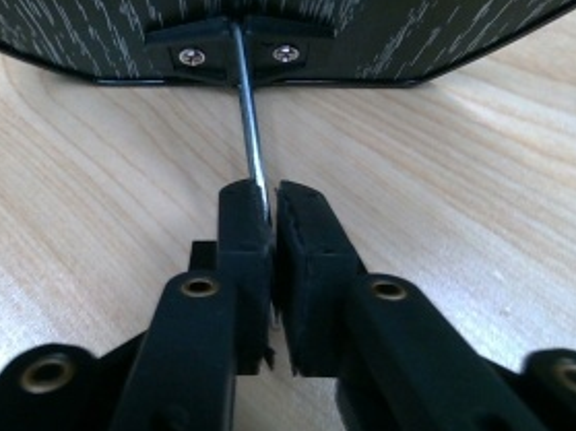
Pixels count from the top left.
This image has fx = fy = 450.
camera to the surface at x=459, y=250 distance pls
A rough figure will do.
12 cm
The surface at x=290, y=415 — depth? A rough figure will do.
10 cm
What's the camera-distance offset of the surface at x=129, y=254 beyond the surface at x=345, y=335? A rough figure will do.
3 cm
